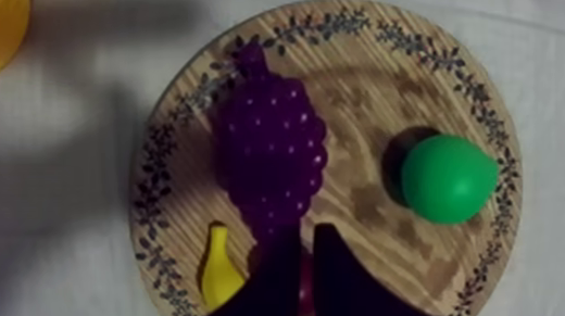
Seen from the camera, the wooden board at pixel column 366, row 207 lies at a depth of 0.321 metres.
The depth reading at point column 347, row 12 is 0.292 metres.
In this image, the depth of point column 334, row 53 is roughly 0.297 metres.
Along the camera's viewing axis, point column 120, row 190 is 0.287 metres out.
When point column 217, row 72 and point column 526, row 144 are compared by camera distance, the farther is point column 526, row 144.
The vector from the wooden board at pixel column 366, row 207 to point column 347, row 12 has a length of 0.149 metres.
